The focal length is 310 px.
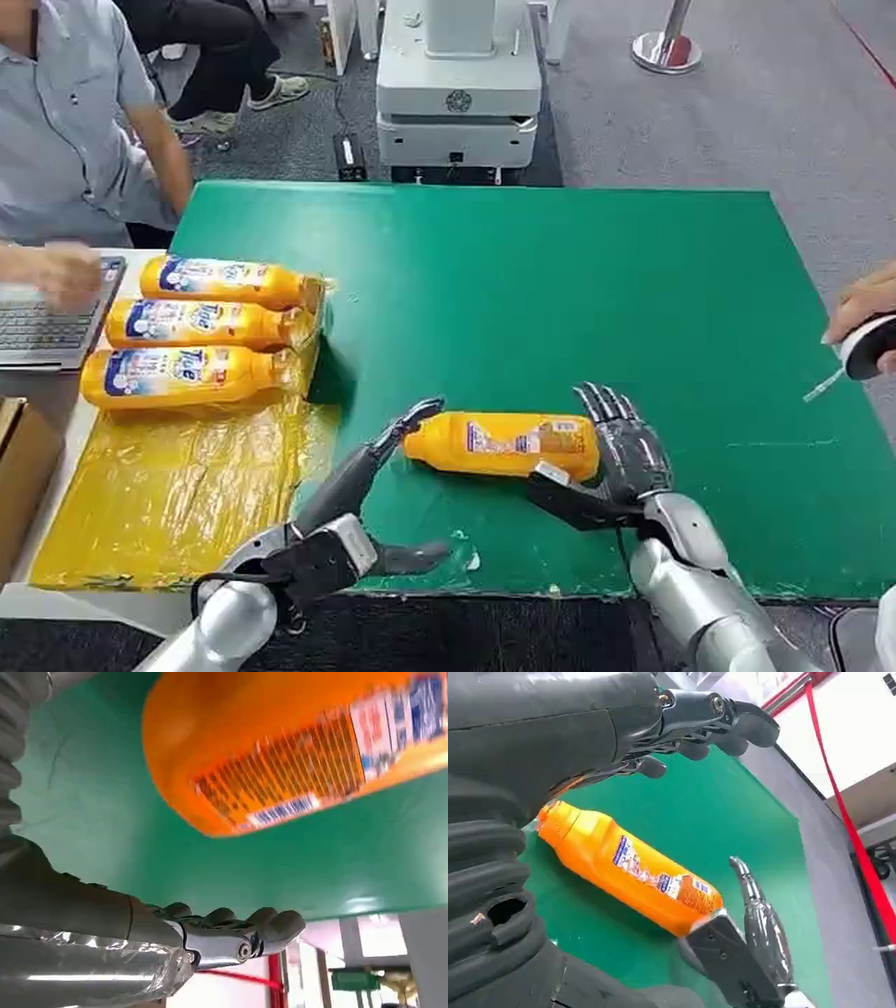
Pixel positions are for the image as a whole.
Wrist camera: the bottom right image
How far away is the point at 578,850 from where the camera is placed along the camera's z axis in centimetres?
34.0

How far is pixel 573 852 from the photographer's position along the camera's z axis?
1.118 feet

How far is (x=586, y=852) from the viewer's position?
34.2 centimetres

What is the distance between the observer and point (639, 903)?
14.81 inches

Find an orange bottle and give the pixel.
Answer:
[643, 876]
